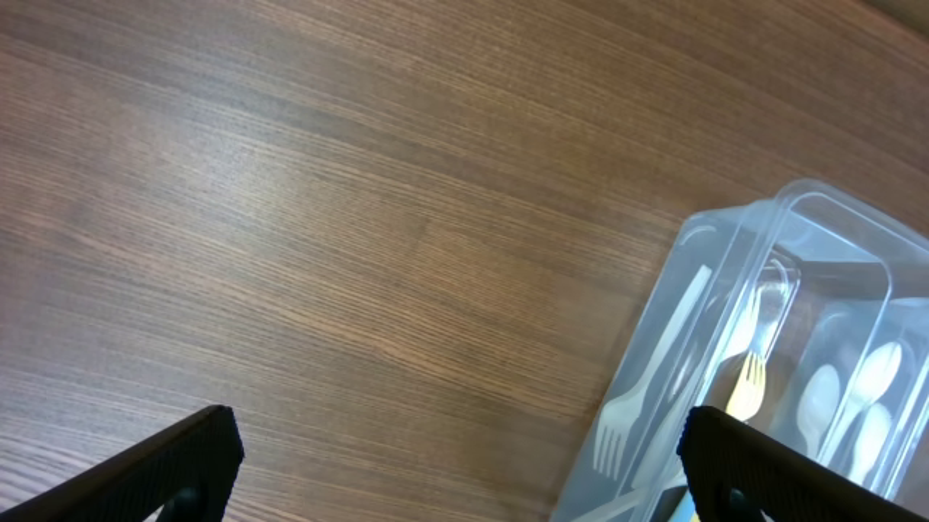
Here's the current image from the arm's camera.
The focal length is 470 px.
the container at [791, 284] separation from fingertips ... 14 inches
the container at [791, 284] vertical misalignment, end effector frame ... 4 inches down
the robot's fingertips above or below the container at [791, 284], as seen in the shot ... below
